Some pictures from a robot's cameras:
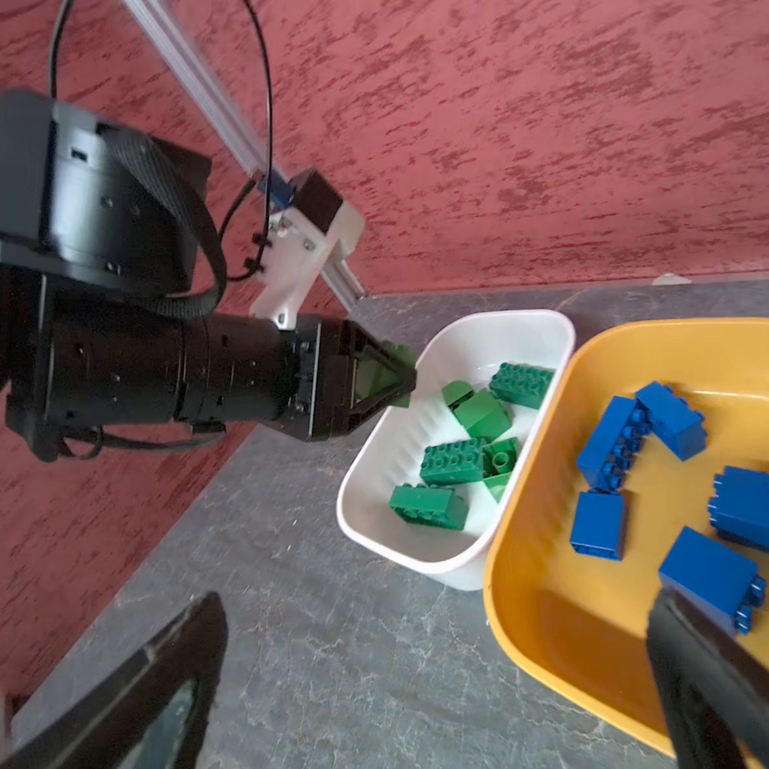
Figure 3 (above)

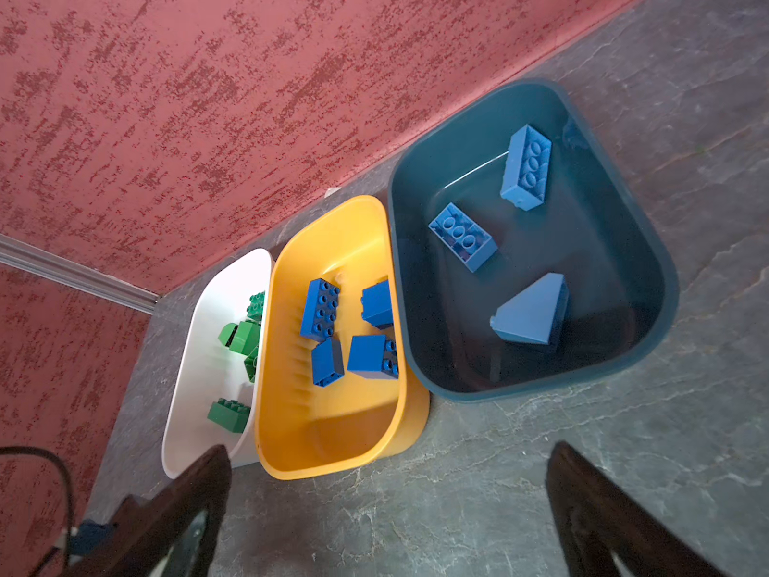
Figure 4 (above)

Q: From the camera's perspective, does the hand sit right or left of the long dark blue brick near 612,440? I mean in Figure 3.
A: Left.
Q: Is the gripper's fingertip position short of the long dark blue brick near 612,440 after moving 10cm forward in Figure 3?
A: Yes.
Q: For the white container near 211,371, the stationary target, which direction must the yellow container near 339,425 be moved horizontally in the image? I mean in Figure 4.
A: Left.
